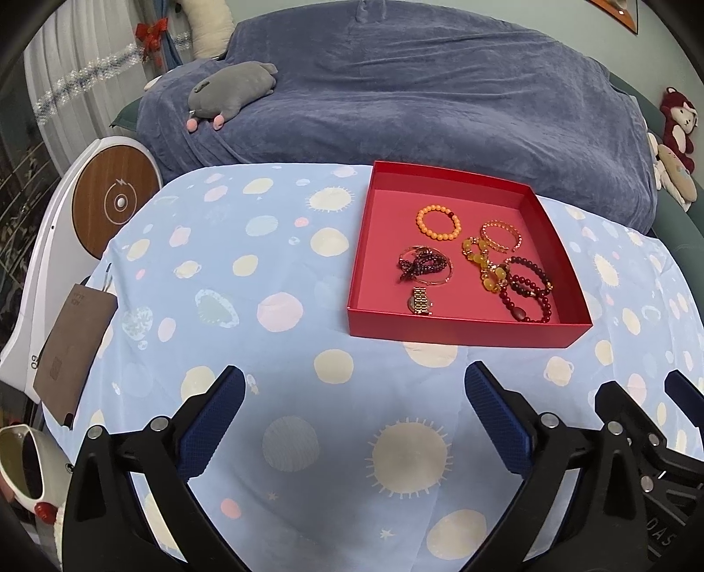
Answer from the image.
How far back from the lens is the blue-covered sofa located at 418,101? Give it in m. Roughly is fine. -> Somewhere near 0.80 metres.
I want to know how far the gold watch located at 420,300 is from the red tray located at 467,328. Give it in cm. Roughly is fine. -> roughly 6 centimetres
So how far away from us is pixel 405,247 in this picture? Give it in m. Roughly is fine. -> I'd estimate 0.31 metres.
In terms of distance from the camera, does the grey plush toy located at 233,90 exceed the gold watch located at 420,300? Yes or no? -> Yes.
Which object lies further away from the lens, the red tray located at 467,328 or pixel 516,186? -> That's pixel 516,186.
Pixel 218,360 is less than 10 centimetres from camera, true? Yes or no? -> No.
